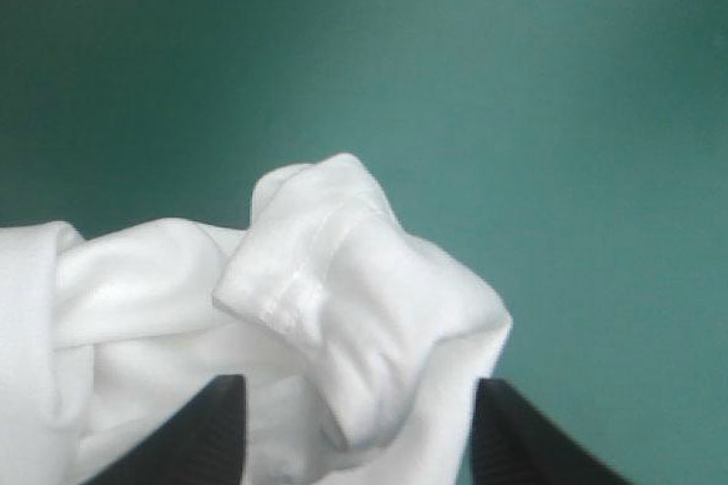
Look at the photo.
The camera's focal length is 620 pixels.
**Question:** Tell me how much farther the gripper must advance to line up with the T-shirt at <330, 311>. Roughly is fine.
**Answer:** around 2 centimeters

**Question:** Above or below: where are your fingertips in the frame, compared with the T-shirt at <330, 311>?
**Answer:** below

